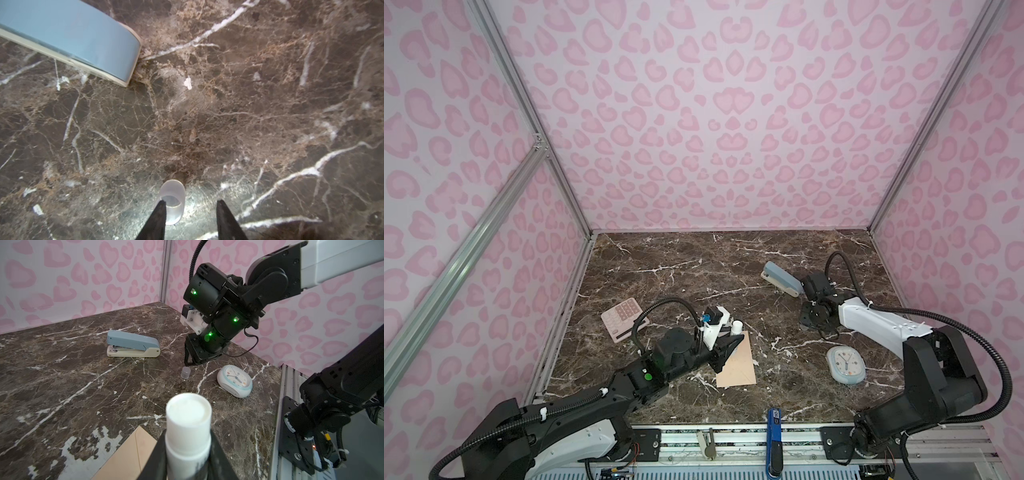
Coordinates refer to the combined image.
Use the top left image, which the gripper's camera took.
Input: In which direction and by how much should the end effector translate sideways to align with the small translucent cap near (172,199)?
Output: It comes to 13 millimetres left.
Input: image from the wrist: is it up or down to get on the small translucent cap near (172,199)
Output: Direction: down.
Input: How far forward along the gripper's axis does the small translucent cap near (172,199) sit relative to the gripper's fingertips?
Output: The small translucent cap near (172,199): 9 millimetres.
